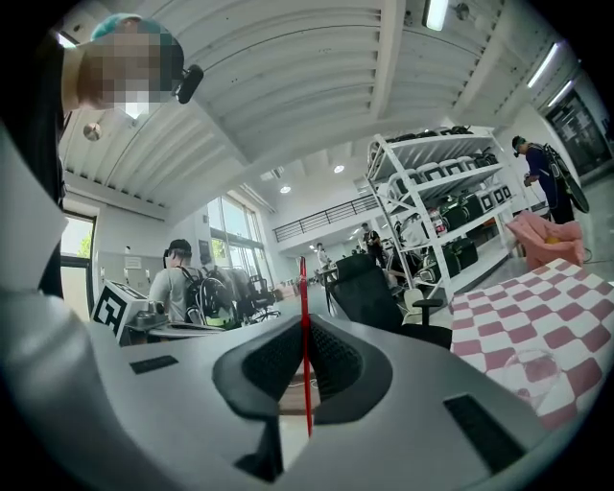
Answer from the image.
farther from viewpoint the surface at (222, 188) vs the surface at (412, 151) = surface at (222, 188)
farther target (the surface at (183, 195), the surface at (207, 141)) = surface at (183, 195)
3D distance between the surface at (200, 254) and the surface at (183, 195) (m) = 1.38
